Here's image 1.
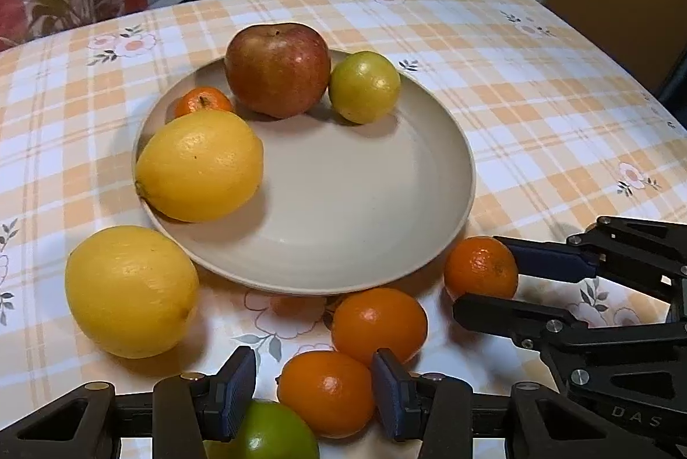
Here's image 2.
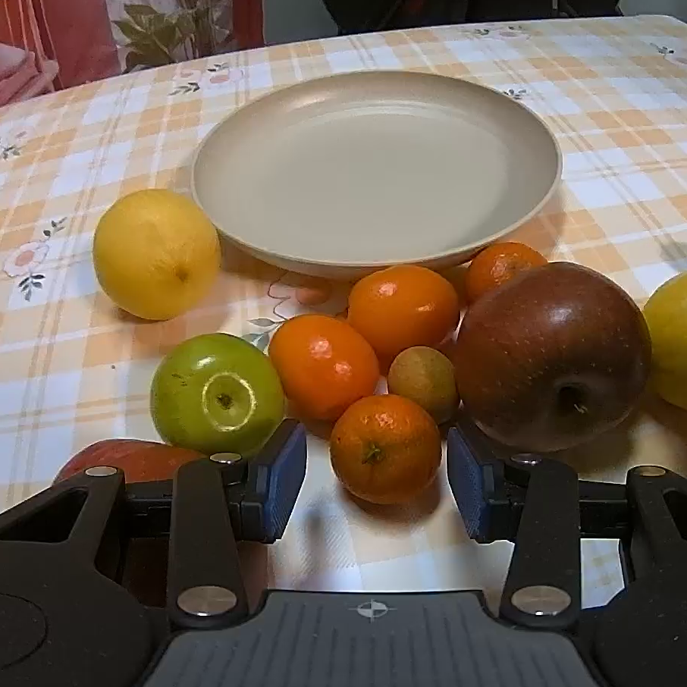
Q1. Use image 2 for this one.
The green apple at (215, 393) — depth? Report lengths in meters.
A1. 0.169 metres

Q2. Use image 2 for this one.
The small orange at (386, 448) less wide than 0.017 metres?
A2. no

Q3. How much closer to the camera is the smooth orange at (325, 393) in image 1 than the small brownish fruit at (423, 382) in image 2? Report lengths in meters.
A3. 0.027 metres

